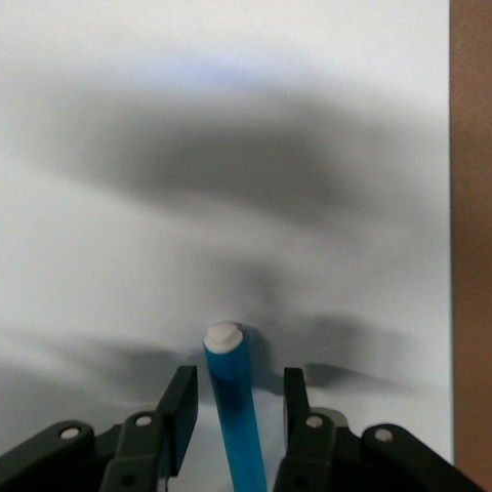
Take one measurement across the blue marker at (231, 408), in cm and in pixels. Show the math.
Physical span ≈ 1.5 cm
Opposite edges: (218, 411), (253, 405)
Apparent span = √((253 − 218)² + (411 − 405)²) = 36 px
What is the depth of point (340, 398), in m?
0.17
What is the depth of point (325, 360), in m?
0.16
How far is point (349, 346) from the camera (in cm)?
16.2
